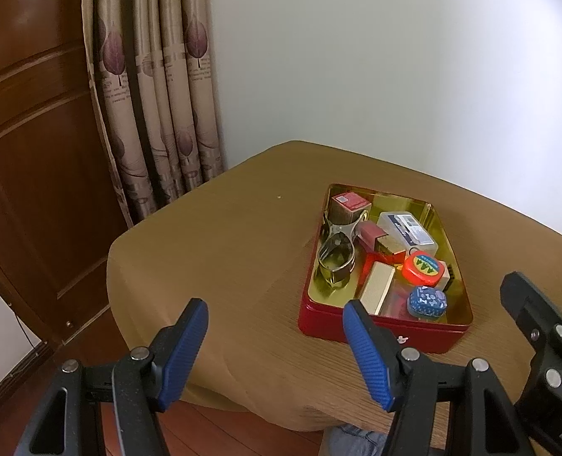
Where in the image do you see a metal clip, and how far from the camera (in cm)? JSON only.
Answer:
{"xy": [336, 256], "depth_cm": 29.9}

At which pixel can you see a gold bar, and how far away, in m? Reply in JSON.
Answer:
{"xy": [378, 293], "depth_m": 0.243}

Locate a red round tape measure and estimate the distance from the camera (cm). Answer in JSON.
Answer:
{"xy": [422, 268], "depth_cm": 24.7}

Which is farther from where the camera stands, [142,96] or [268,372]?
[142,96]

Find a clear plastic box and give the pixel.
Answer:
(405,228)

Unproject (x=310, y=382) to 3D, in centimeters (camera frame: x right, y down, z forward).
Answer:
(2.7, 13.9, 20.2)

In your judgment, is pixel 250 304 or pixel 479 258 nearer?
pixel 250 304

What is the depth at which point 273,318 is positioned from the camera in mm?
260

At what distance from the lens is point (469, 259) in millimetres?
325

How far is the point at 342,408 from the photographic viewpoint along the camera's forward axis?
0.590ft

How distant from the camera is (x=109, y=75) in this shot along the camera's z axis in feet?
1.599

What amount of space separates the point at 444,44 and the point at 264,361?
2.210 ft

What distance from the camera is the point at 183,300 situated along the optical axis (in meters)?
0.277

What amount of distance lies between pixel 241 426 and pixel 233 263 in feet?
1.923

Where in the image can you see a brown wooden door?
(24, 145)

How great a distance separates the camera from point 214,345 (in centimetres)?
24.3

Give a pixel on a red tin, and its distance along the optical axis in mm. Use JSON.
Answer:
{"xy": [426, 339], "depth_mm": 203}

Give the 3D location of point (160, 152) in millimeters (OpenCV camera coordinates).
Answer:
(-375, -236, 718)

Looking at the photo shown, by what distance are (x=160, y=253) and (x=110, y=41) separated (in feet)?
2.023

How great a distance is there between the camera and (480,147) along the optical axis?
1.484 feet

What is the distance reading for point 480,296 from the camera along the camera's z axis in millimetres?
266

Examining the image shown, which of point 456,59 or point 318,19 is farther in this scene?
point 318,19

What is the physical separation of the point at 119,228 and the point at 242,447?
841 mm
